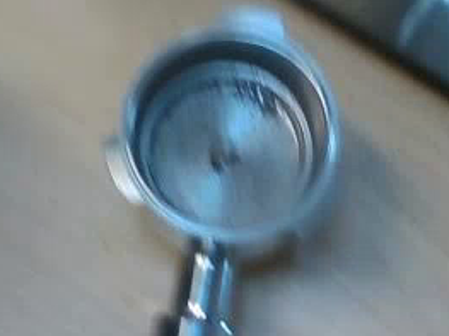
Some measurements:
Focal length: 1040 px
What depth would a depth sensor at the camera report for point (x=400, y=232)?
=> 34.6 cm
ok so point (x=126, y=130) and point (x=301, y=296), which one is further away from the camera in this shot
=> point (x=301, y=296)
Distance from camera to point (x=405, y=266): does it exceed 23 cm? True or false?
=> true
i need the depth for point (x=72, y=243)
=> 33.8 cm
